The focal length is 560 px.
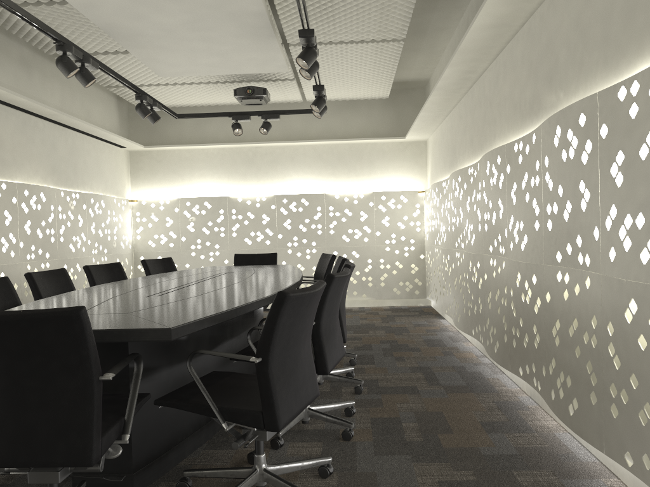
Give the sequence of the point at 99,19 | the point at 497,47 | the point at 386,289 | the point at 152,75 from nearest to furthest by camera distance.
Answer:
the point at 99,19, the point at 497,47, the point at 152,75, the point at 386,289

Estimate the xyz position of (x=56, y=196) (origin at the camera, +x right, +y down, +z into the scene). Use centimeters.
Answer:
(-246, -43, 517)

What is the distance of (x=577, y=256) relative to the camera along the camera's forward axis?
2.27 m

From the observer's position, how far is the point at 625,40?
194 cm

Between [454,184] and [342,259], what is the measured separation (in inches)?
56.4

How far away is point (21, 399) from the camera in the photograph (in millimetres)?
1546

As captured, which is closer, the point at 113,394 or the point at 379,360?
the point at 113,394

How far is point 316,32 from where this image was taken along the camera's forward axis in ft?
14.3

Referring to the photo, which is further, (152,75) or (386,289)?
(386,289)

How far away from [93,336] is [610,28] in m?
2.03

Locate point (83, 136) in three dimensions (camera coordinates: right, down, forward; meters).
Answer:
(-2.51, -1.12, 5.84)

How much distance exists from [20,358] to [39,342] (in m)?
0.07

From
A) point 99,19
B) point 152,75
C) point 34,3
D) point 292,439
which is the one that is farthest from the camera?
point 152,75

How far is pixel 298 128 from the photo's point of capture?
6.96m

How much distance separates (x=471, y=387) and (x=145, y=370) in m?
1.98

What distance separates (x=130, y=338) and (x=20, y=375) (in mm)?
309

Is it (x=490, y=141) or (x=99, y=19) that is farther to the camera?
(x=490, y=141)

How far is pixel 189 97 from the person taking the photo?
630cm

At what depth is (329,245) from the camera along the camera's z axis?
6.82 meters

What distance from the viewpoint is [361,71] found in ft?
18.1

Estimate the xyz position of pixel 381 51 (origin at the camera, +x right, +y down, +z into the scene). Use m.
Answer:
(0.48, -1.66, 4.85)

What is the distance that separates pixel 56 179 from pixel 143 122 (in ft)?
6.56

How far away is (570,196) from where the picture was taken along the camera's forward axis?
229 centimetres
